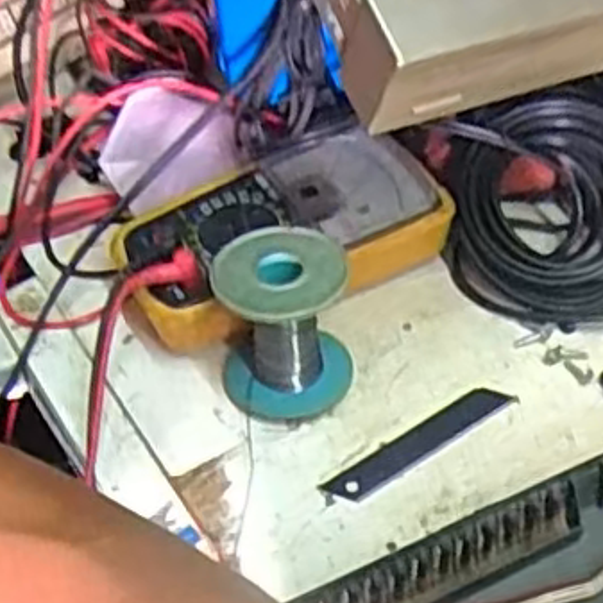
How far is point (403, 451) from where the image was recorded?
1.524ft

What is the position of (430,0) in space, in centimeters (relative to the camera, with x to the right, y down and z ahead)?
(4.8, -11.1, 39.2)

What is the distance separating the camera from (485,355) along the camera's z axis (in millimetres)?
501

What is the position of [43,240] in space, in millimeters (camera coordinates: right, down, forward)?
(-144, -33, 572)

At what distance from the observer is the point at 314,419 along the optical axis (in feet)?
1.567

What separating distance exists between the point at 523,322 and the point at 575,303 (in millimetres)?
27

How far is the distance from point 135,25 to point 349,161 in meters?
0.199

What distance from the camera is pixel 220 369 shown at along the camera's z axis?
1.667 feet

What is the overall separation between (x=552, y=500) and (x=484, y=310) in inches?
5.59

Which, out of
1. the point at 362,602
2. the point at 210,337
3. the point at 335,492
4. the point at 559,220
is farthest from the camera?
the point at 559,220

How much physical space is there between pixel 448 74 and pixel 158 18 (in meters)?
0.318

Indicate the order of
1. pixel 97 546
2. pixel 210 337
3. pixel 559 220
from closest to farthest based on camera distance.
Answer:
pixel 97 546 → pixel 210 337 → pixel 559 220

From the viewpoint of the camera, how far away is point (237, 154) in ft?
1.904

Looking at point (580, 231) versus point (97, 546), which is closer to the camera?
point (97, 546)

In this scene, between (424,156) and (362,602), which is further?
(424,156)

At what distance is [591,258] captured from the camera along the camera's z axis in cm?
51.3

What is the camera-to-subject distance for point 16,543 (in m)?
0.317

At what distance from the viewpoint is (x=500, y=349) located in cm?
50.2

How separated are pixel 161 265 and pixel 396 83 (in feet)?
0.499

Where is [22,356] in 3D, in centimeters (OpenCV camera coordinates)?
(-14.2, 2.9, 51.5)

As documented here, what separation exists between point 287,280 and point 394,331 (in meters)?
0.081

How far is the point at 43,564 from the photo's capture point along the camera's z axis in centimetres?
31.3

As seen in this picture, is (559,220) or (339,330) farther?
(559,220)
